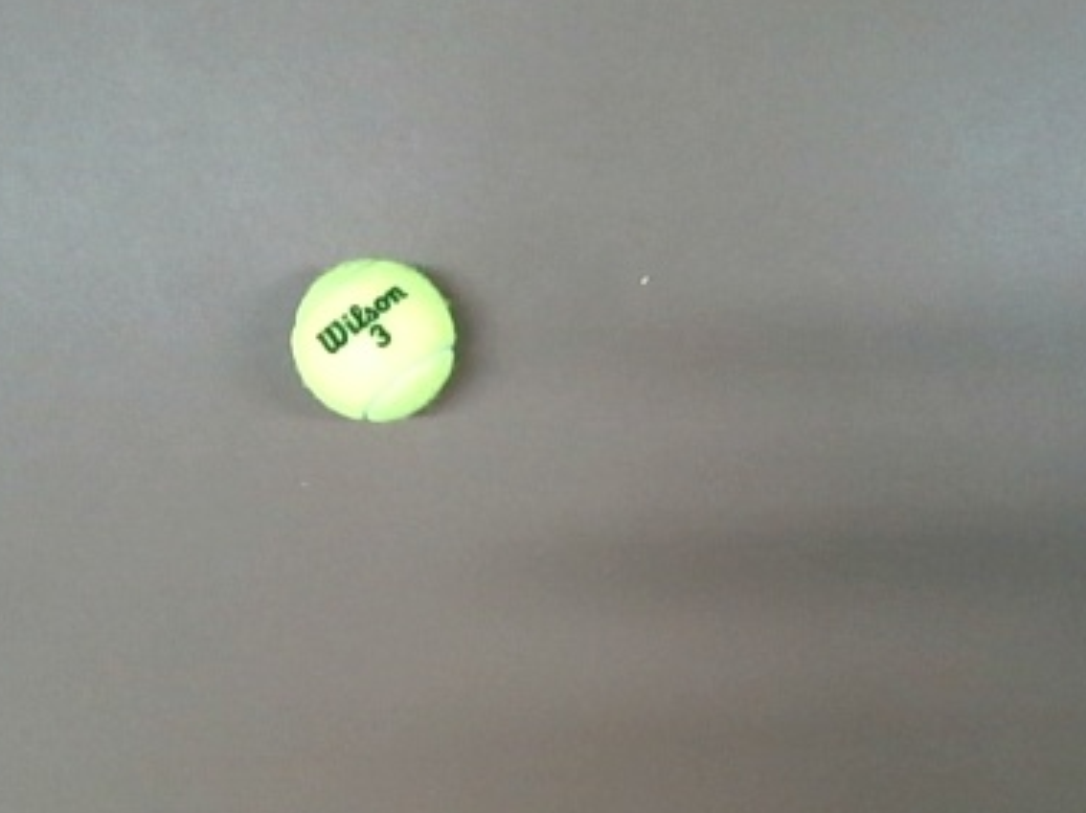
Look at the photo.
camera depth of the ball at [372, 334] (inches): 18
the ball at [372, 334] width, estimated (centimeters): 7
